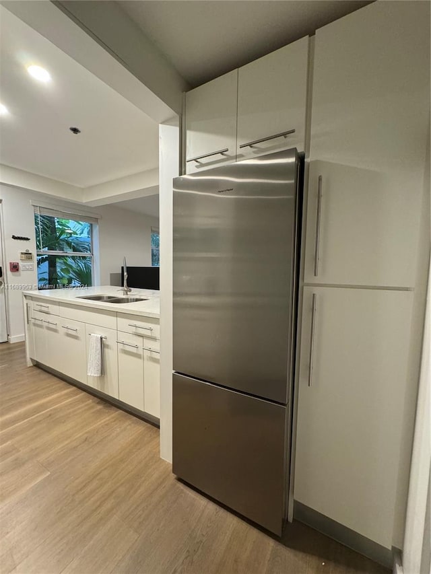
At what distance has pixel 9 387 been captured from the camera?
97.3 inches

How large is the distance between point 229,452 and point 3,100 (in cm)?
293

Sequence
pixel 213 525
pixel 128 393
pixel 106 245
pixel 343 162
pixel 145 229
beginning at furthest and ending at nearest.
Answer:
1. pixel 145 229
2. pixel 106 245
3. pixel 128 393
4. pixel 213 525
5. pixel 343 162

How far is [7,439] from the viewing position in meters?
1.75

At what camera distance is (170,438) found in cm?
156

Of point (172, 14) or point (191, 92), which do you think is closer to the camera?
point (172, 14)

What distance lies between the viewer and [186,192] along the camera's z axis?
127 cm

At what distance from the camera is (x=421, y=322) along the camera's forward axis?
898mm

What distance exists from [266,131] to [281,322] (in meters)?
0.91

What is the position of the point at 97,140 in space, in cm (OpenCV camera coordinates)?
(-121, -150, 243)

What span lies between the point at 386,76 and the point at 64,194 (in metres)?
4.23

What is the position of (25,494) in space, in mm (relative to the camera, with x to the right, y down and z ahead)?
(-1073, 1170, 1336)

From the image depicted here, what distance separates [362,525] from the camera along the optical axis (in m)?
1.05

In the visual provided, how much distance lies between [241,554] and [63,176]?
438 centimetres

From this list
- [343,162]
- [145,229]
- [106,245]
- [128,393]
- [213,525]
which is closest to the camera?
[343,162]

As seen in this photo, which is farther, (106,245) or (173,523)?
(106,245)

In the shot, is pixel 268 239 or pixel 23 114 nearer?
pixel 268 239

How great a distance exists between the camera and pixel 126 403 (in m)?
2.05

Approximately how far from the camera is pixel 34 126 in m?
2.17

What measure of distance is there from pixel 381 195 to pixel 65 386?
315 cm

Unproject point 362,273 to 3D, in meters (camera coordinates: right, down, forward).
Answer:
(0.62, -0.06, 0.99)

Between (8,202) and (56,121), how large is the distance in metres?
2.40

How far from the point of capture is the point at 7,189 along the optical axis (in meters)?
3.63
